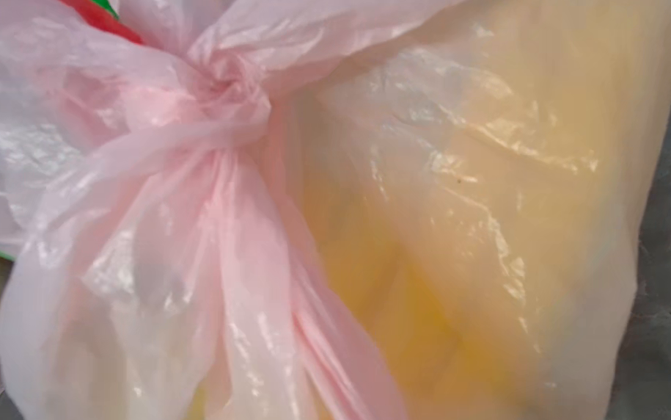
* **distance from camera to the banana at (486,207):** 4.4 inches.
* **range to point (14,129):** 4.8 inches.
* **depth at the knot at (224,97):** 4.1 inches.
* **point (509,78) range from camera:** 4.4 inches.
